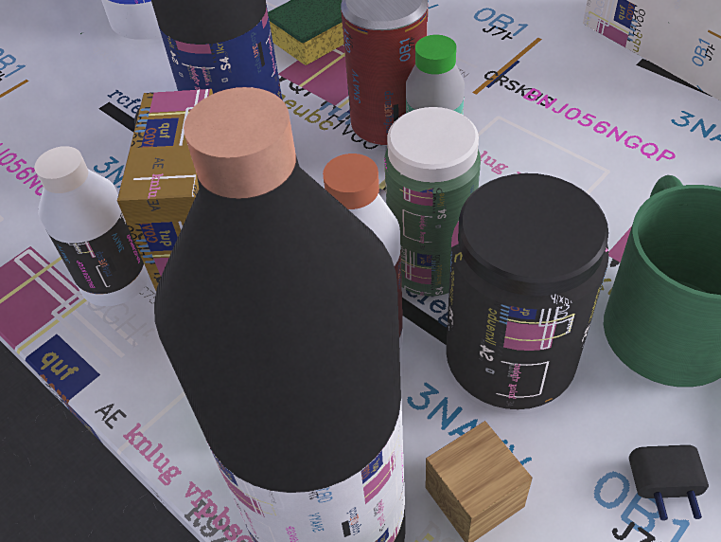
What distance separates the block at column 477, row 482 from the camera in millimeters? Leave out the unit. Answer: 432
How far is the surface at column 410, row 503 from where the picture was taken in millimeters? Leave out the unit. Answer: 470
Depth reading at the can at column 380, row 52 in millimeters? Leave out the unit. Answer: 588
closer one? the surface at column 550, row 326 / the bottle at column 89, row 228 Answer: surface at column 550, row 326
